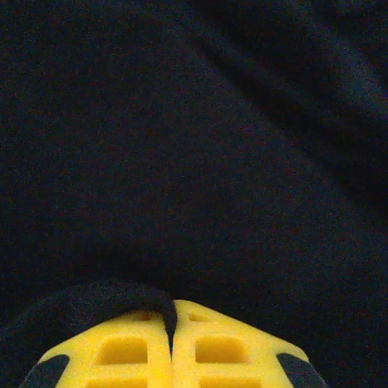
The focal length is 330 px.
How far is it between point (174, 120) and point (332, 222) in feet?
0.207

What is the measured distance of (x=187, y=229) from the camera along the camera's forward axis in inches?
3.92

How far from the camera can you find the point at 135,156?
3.85 inches

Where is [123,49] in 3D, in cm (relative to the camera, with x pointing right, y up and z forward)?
(-2.2, 4.4, 9.8)

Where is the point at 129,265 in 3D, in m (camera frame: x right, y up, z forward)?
(-0.019, -0.021, 0.095)

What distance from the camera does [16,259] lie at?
0.093m

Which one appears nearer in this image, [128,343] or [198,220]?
[128,343]

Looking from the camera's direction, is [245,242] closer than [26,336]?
No

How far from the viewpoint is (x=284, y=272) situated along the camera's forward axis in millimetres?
106

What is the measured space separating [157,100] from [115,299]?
0.059 m

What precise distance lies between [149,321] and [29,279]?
0.138 feet

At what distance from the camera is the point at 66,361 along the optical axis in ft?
0.195

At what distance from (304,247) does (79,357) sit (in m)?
0.076

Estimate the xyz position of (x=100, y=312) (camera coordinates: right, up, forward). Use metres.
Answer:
(-0.022, -0.028, 0.076)

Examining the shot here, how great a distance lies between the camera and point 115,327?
7.3 cm

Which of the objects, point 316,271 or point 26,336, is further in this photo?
point 316,271

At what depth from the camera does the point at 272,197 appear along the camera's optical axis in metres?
0.107

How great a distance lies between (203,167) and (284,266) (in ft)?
0.133

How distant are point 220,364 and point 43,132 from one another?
0.078 m

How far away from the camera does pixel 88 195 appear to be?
94 mm

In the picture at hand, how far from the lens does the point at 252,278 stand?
103 mm
